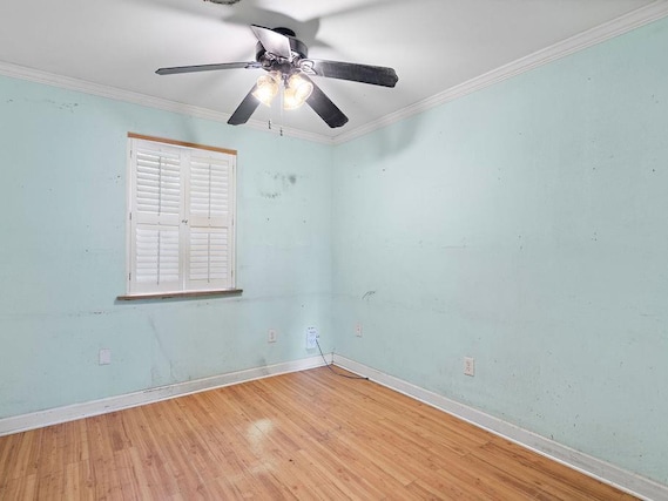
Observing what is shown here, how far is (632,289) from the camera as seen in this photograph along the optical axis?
1.86 m

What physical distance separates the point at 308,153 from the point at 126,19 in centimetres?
205

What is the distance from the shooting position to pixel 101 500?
1.74 meters

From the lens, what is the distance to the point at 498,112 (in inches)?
96.1

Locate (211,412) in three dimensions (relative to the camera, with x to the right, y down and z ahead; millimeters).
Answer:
(-911, 1207, 2678)

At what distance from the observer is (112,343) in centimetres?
268

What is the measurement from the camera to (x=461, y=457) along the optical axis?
84.1 inches

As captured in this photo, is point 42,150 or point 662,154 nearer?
point 662,154

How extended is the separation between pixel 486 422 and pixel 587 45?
93.3 inches

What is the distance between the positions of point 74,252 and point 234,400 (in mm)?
1618

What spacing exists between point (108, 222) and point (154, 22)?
4.77 feet

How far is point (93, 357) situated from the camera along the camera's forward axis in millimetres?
2612

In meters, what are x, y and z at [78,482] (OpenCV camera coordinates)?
(-1.33, 1.21, 1.86)

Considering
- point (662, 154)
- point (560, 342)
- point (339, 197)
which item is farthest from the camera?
point (339, 197)

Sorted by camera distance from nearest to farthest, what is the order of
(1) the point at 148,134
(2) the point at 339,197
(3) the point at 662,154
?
(3) the point at 662,154 → (1) the point at 148,134 → (2) the point at 339,197

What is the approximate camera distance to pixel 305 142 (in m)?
3.69

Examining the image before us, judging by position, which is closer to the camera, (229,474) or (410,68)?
(229,474)

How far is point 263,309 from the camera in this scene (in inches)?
135

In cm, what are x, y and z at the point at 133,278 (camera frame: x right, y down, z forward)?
(-155, 22, 277)

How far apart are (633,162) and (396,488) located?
205 centimetres

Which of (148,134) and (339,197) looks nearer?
(148,134)

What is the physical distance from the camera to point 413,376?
118 inches

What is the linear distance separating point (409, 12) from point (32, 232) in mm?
2694
